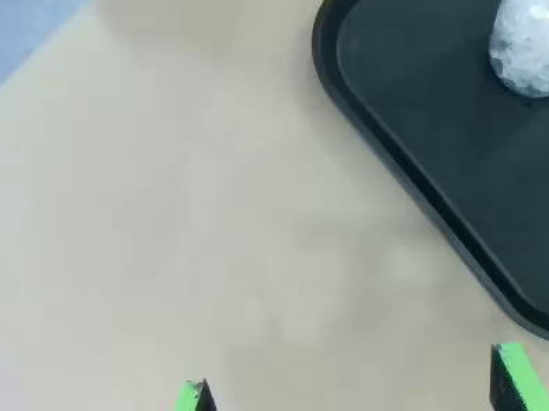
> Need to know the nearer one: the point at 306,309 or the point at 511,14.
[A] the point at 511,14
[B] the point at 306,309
A
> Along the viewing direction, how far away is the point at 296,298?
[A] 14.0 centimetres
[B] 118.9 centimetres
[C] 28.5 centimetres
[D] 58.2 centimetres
C
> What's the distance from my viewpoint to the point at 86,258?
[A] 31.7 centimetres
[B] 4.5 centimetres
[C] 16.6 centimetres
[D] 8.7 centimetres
A
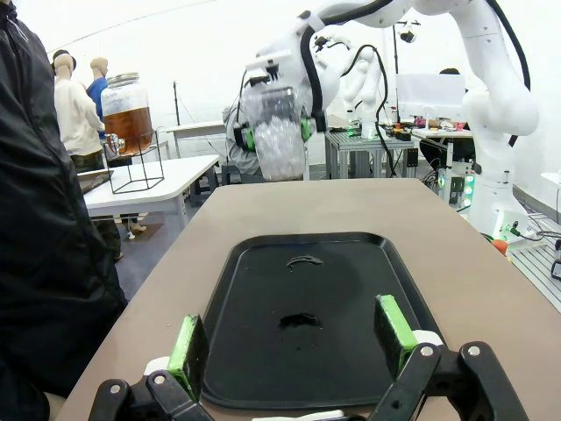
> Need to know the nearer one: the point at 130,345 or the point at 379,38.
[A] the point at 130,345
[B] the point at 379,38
A
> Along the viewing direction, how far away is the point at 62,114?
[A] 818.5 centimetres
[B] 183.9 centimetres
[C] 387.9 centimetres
B
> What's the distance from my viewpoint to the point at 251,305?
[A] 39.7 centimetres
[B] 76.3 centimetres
A
